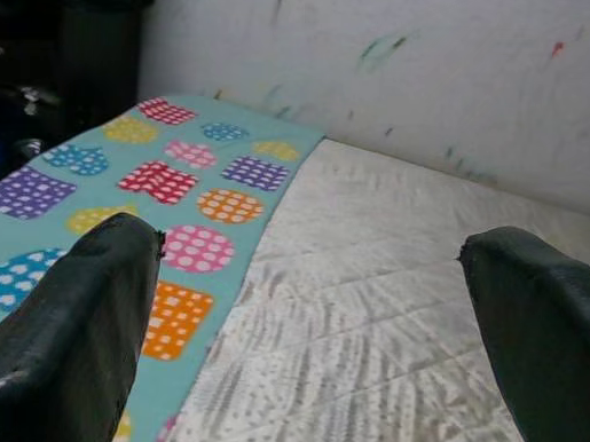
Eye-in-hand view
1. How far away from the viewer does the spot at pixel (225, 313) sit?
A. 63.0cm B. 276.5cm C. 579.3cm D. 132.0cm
A. 63.0cm
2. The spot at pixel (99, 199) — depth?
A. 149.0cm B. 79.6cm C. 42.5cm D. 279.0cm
B. 79.6cm
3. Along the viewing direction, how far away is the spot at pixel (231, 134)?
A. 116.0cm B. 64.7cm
A. 116.0cm
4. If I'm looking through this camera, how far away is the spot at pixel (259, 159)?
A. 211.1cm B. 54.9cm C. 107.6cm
C. 107.6cm
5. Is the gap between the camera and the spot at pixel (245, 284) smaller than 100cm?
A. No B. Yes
B. Yes
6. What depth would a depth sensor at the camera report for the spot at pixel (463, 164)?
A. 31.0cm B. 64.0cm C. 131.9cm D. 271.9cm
C. 131.9cm
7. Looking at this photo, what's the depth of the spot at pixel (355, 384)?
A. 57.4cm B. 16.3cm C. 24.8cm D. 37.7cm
A. 57.4cm
